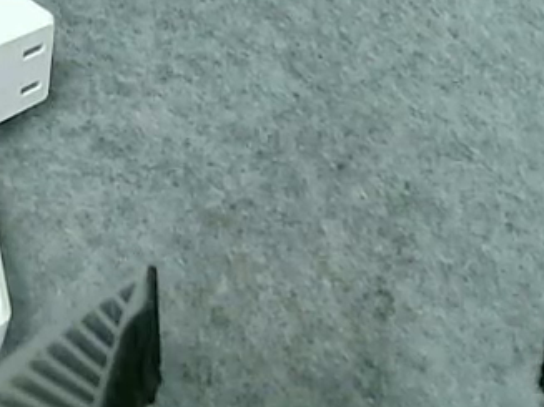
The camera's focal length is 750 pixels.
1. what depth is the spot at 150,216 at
The camera is 8.4 inches from the spot at 150,216.
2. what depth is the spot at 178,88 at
The camera is 9.6 inches from the spot at 178,88.
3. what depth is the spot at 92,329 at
The camera is 4.0 inches from the spot at 92,329.
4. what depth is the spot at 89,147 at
The camera is 8.4 inches from the spot at 89,147.
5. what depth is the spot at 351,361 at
The camera is 8.9 inches from the spot at 351,361.
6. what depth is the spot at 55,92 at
The camera is 8.6 inches from the spot at 55,92.
